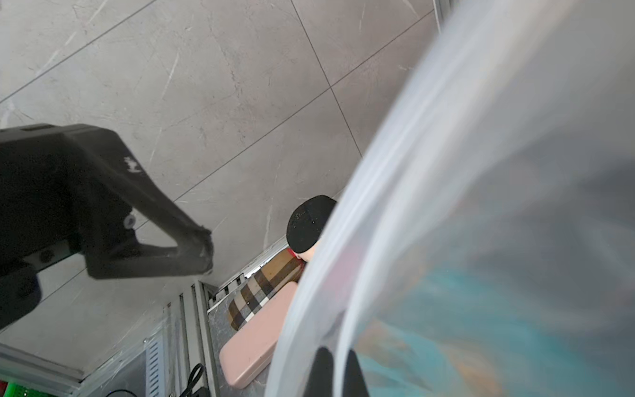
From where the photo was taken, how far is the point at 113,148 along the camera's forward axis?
0.497 feet

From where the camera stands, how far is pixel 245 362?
507mm

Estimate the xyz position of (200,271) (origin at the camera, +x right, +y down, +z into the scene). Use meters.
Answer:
(-0.048, 0.028, 0.138)

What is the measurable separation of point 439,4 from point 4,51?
0.69 meters

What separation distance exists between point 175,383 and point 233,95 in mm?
471

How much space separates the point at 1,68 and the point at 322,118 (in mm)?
463

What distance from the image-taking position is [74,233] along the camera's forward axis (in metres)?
0.17

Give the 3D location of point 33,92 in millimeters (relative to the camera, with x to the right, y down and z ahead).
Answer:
(-384, -136, 458)

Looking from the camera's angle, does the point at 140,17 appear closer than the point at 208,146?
Yes

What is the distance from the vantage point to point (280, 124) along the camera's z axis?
0.61 meters

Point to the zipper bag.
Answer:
[543,144]

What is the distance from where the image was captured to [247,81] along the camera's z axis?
1.804 feet

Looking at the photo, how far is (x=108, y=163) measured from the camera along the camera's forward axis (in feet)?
0.47

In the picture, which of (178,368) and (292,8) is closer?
(292,8)

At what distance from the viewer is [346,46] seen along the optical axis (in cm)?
58.1

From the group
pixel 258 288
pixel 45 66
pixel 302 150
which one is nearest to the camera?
pixel 45 66

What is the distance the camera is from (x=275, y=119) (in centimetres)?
60.0
